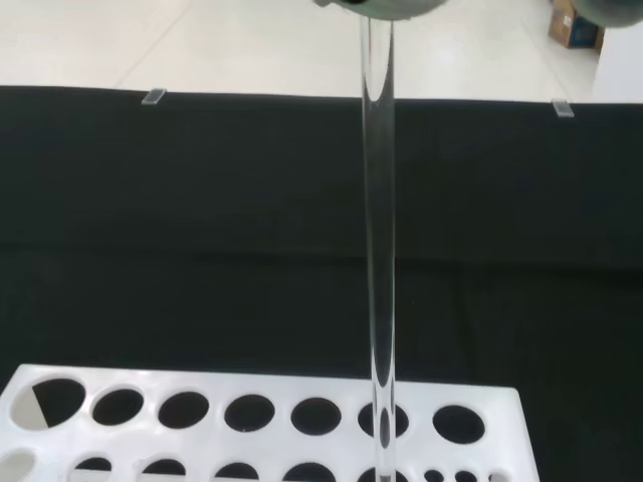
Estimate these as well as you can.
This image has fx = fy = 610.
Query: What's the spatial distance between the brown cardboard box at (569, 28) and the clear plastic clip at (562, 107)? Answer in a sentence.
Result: The actual distance between the brown cardboard box at (569, 28) and the clear plastic clip at (562, 107) is close to 261.2 cm.
